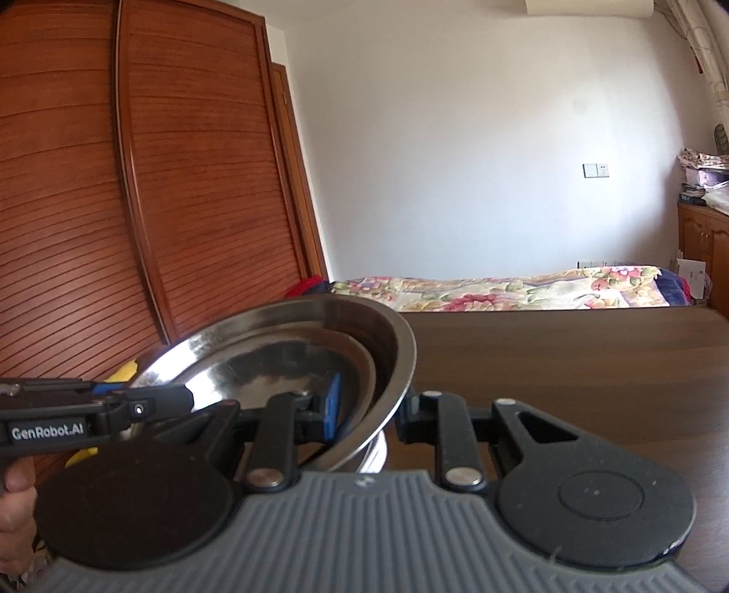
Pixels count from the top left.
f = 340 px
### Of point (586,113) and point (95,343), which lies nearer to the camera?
Point (95,343)

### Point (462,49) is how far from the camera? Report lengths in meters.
1.58 m

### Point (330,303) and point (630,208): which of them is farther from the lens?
Point (630,208)

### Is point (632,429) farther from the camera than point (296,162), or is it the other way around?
Point (296,162)

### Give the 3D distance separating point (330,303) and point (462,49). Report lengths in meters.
2.14 m

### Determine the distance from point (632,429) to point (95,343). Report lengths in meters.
1.01 m

